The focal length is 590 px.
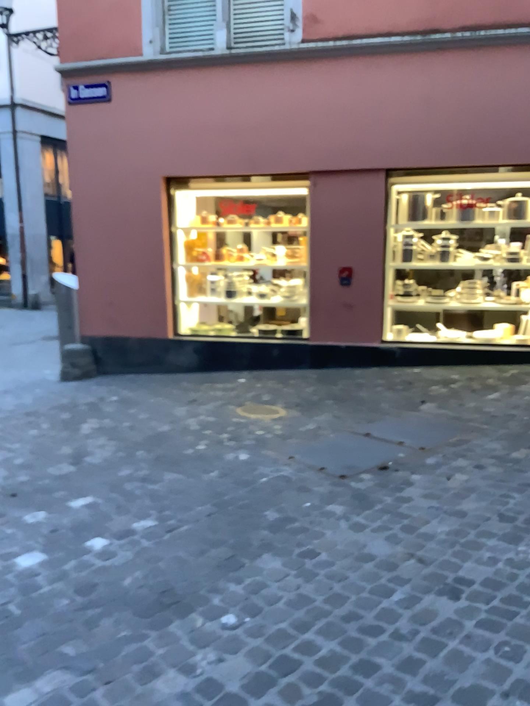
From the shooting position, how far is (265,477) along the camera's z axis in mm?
3463

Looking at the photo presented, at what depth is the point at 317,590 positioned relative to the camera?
2.20 m

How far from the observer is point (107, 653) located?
1.93 m

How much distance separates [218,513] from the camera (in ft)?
9.82

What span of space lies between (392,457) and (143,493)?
4.97 ft

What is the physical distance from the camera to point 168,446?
4160mm

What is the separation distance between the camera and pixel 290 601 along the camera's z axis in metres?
2.14

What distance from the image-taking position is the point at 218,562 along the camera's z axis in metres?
2.47

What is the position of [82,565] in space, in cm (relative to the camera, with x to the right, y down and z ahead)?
(-78, 95, 254)

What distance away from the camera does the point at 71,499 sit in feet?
10.9

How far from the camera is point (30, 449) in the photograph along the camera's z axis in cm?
428

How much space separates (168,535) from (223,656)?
0.97m

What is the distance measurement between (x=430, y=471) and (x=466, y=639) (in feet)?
5.10

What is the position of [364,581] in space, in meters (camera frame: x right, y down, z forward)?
(0.38, 0.90, 2.23)

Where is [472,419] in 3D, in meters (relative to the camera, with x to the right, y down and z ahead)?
(1.54, 0.55, 4.37)

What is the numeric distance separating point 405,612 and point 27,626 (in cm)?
134
